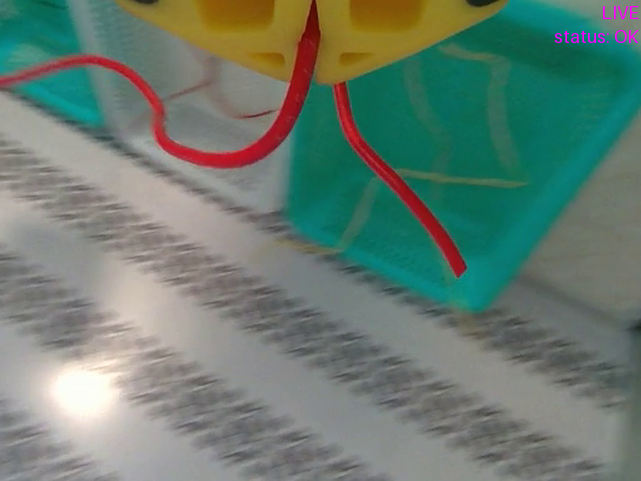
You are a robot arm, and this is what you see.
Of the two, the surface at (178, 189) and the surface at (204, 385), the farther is the surface at (178, 189).
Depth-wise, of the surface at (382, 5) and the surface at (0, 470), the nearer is the surface at (382, 5).
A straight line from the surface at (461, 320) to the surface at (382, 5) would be 60.1 centimetres long.
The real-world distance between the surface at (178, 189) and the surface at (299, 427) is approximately 36.3 centimetres.
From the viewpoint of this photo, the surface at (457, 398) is 57.3 centimetres away.
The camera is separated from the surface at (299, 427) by 53.4 centimetres.
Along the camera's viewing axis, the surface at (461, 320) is 63.3 centimetres out.
